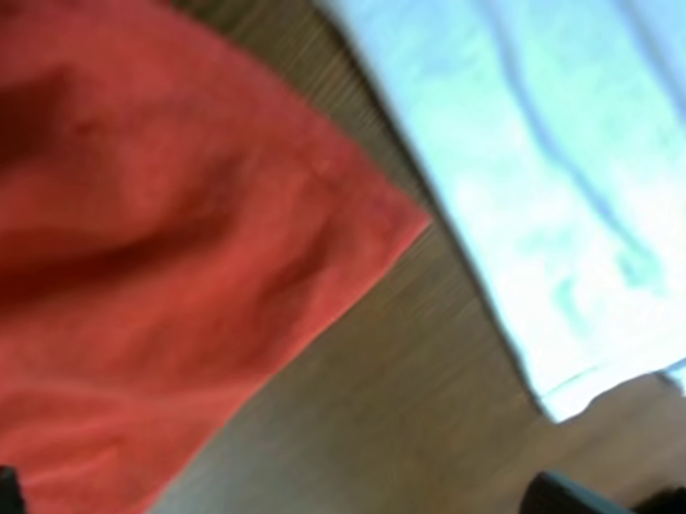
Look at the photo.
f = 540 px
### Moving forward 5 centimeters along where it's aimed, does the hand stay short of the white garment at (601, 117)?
yep

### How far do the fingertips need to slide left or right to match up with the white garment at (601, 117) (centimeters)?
right by 10.5

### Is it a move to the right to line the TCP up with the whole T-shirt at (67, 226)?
nope

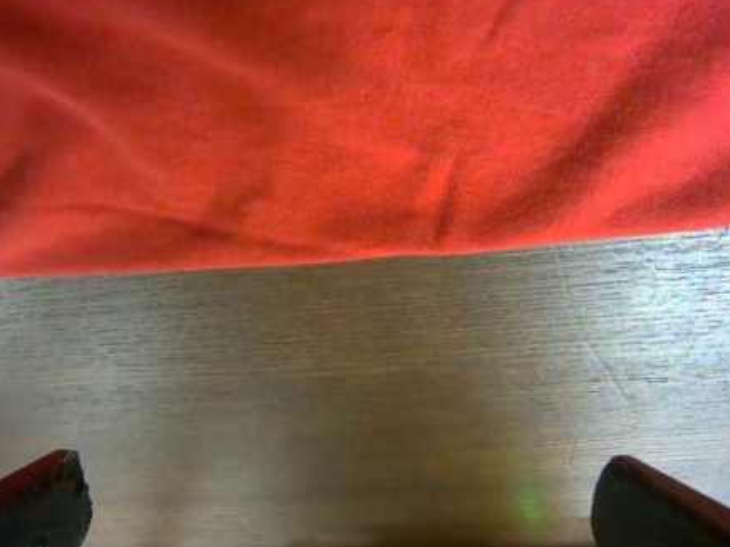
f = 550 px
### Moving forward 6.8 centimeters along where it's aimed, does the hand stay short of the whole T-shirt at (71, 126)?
yep

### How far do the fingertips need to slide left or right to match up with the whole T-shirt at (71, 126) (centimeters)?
left by 8.6

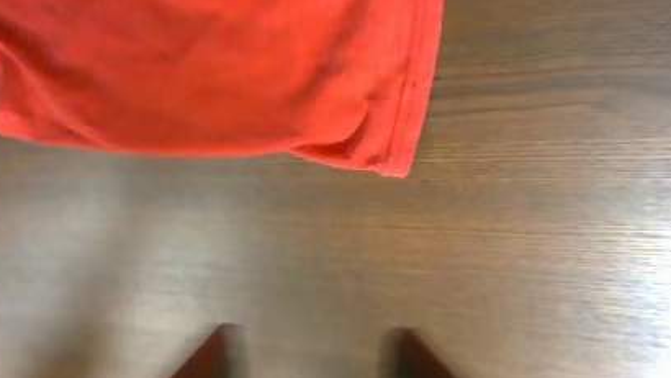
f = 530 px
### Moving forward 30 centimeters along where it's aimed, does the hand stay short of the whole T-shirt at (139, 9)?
nope

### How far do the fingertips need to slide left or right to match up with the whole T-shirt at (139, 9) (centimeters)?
left by 10.6

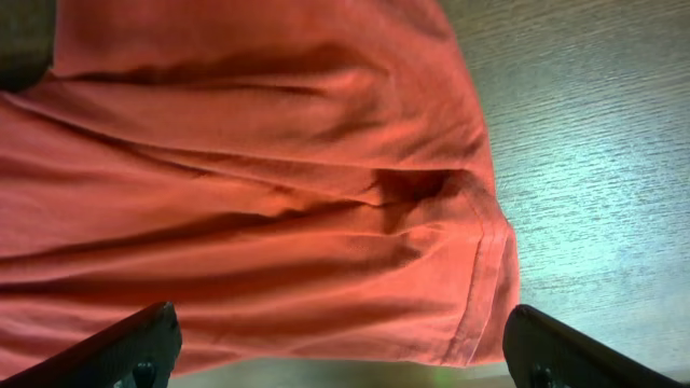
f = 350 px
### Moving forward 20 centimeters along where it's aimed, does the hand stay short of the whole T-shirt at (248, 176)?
nope

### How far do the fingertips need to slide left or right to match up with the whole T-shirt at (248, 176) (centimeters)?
left by 5.6

